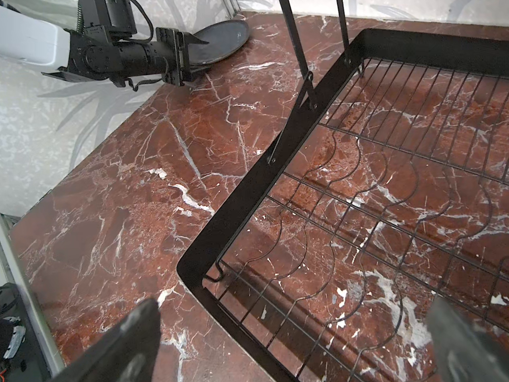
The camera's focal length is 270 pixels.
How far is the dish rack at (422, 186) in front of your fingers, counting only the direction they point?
215 mm
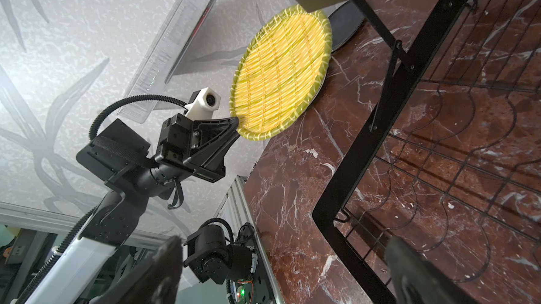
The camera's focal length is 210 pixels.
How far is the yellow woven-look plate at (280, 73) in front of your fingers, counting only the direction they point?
211 mm
